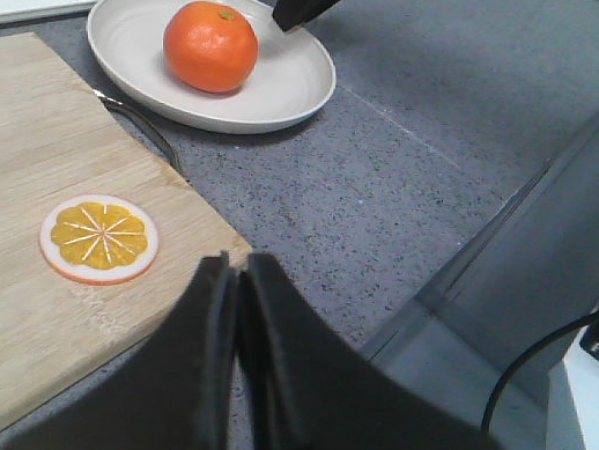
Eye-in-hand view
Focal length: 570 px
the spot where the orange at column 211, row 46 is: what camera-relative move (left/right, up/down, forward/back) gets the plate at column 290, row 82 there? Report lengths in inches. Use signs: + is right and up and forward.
[-2.5, 0.6, -2.9]
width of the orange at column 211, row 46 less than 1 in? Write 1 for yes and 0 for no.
0
